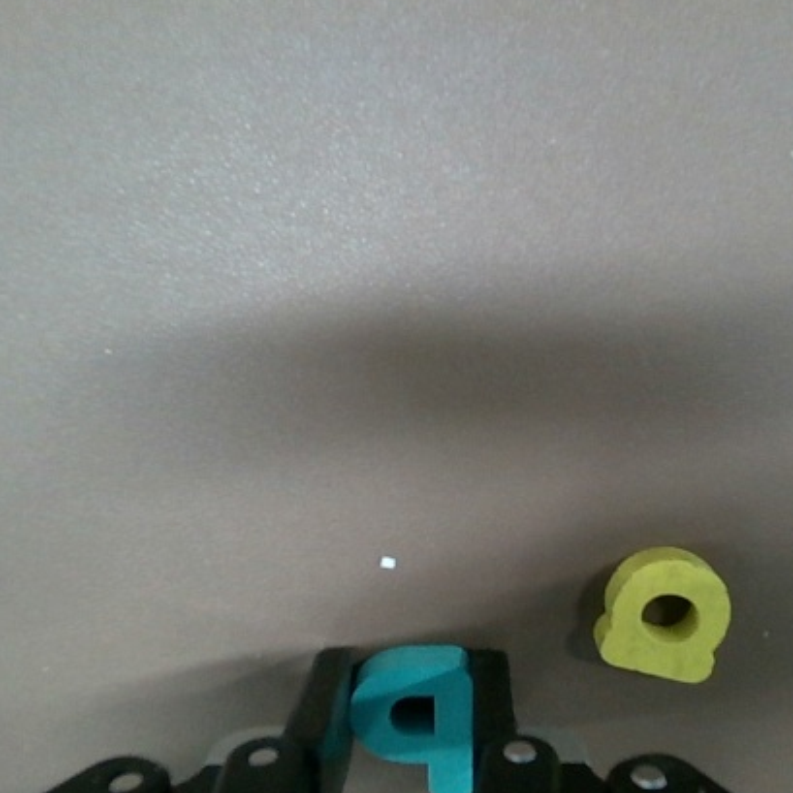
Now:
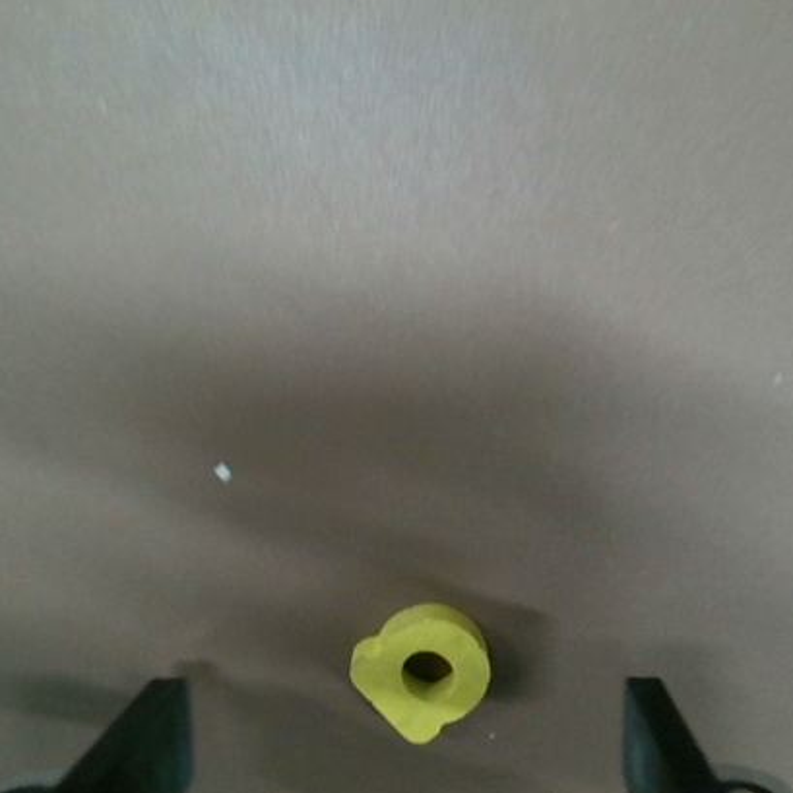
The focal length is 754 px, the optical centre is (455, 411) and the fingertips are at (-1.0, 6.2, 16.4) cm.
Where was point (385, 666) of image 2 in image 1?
[628, 631]
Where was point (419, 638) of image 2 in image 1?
[641, 590]
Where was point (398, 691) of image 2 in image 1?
[653, 646]
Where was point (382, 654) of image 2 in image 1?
[619, 623]
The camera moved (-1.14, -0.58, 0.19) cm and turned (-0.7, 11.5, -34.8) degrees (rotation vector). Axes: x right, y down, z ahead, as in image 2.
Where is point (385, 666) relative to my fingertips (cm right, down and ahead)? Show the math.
Same point in image 1: (628, 631)
Lens distortion: small
Corrected for the turn = (628, 631) rotated by (0.7, -11.5, 34.8) degrees = (332, 634)
Shift in x = 332 − 385 = -53 px
Pixels from centre = 332 − 455 = -123 px
Depth = (focal length × move right − pixels from centre × move ahead) ÷ shift = (754 × (-1.14) − (-123) × 0.19) ÷ (-53) = (-859.56 − (-23.37)) ÷ (-53) = -836.19 ÷ (-53) = 15.8 cm
Right of the camera = (x − centre x) × depth ÷ focal length = (385 − 455) × 15.8 ÷ 754 = -1.5 cm
Down from the camera = (y − centre y) × depth ÷ focal length = (666 − 411) × 15.8 ÷ 754 = 5.3 cm
Offset = (right, down, depth) − fingertips = (-1.5, 5.3, 15.8) − (-1.0, 6.2, 16.4) = (-0.5, -0.9, -0.6) cm
Would closing now pinch that exact spot? yes
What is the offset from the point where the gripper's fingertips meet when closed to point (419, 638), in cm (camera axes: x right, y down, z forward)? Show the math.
Same point in image 1: (641, 590)
Lens distortion: small
Corrected for the turn = (641, 590) rotated by (0.7, -11.5, 34.8) degrees = (365, 607)
Shift in x = 365 − 419 = -54 px
Pixels from centre = 365 − 455 = -90 px
Depth = (focal length × move right − pixels from centre × move ahead) ÷ shift = (754 × (-1.14) − (-90) × 0.19) ÷ (-54) = (-859.56 − (-17.1)) ÷ (-54) = -842.46 ÷ (-54) = 15.6 cm
Right of the camera = (x − centre x) × depth ÷ focal length = (419 − 455) × 15.6 ÷ 754 = -0.7 cm
Down from the camera = (y − centre y) × depth ÷ focal length = (638 − 411) × 15.6 ÷ 754 = 4.7 cm
Offset = (right, down, depth) − fingertips = (-0.7, 4.7, 15.6) − (-1.0, 6.2, 16.4) = (0.3, -1.5, -0.8) cm
Would closing now pinch that exact spot? maybe
